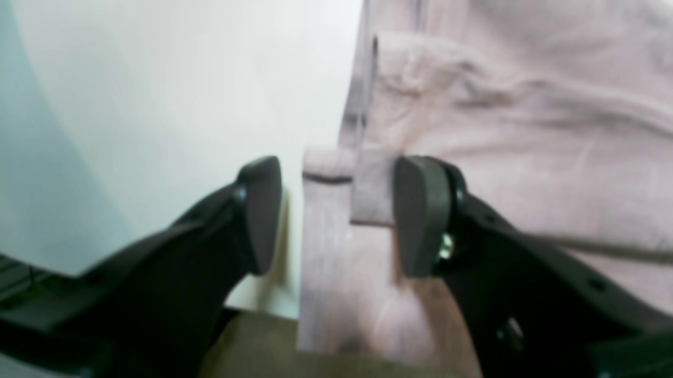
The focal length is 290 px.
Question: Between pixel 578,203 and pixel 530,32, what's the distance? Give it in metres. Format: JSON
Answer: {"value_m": 0.077}

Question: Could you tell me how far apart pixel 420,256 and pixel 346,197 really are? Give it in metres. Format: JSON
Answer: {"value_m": 0.050}

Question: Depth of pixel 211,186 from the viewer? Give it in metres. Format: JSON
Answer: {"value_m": 0.142}

